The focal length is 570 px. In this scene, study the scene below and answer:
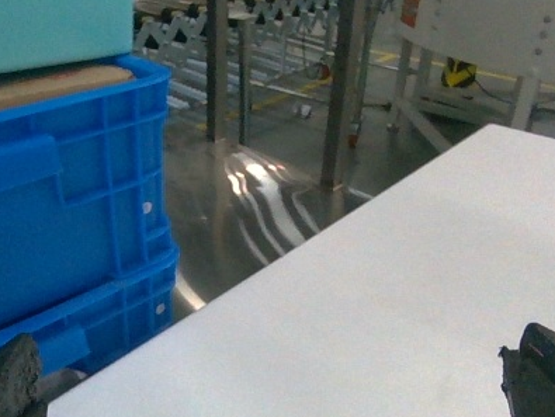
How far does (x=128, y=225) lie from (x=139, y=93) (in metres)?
0.107

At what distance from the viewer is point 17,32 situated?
0.399 meters

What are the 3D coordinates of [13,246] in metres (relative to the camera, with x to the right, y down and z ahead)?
(-0.183, 0.026, 0.377)

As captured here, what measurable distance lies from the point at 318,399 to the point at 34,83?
12.47 inches

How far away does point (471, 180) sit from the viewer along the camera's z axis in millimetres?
766

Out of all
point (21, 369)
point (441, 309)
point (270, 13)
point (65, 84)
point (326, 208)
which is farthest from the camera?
point (270, 13)

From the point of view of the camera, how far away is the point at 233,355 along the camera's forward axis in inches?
17.81

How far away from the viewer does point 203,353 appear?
45.4 centimetres

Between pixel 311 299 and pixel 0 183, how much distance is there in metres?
0.289

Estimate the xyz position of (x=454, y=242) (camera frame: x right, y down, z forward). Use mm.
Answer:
(188, 37, 626)

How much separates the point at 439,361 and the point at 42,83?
0.374 m

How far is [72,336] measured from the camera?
1.380 ft

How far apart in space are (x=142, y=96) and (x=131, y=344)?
221 mm

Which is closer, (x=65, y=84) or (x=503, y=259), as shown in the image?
(x=65, y=84)

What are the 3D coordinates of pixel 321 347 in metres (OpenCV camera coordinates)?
(0.035, 0.114, 0.466)

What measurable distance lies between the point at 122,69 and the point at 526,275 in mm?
426

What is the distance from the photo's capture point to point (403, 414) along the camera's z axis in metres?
0.407

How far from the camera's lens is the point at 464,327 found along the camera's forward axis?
0.499 m

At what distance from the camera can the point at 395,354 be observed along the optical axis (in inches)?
18.29

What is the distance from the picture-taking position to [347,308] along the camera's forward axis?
0.514 metres

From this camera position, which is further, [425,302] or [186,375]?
[425,302]

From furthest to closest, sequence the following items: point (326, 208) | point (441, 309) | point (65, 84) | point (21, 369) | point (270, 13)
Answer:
point (270, 13) > point (326, 208) > point (441, 309) > point (65, 84) > point (21, 369)

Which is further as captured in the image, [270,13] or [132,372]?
[270,13]
